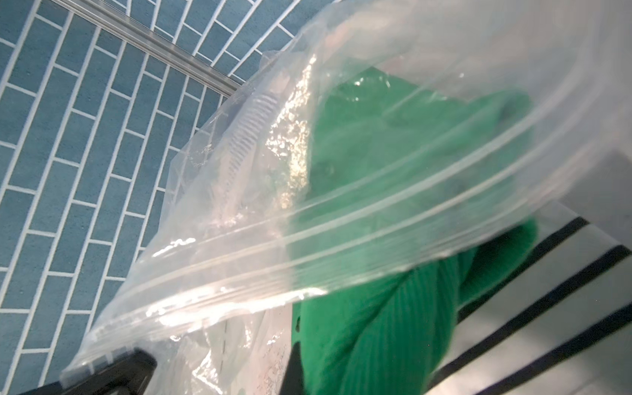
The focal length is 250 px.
In this image, the depth of the spot at pixel (156, 42) is roughly 0.538 meters.
From the lens, the spot at pixel (122, 111) is about 0.522 meters away.
Seen from the camera, the spot at pixel (227, 91) lies at a depth of 0.641 meters.
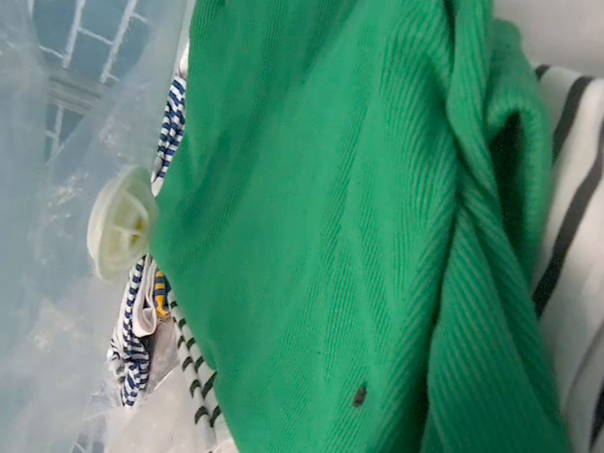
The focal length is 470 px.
In this image, the depth of the spot at pixel (431, 51) is roughly 0.105 meters.
From the lens, the spot at pixel (322, 290) is about 0.158 meters away.
Seen from the camera, the spot at pixel (414, 207) lies at a depth of 0.095 meters.
